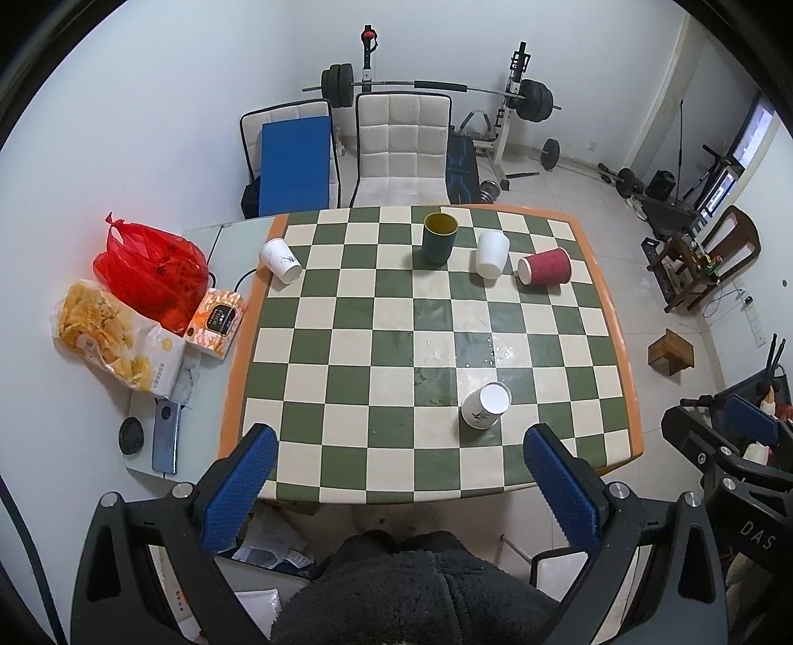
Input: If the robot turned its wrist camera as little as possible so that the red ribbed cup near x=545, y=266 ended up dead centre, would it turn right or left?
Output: right
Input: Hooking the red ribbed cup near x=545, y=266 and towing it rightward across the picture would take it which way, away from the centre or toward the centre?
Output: away from the centre
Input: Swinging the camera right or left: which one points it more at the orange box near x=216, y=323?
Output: left
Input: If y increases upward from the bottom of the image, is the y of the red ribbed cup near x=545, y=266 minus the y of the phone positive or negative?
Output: positive
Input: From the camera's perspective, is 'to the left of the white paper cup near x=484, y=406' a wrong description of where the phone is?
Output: no
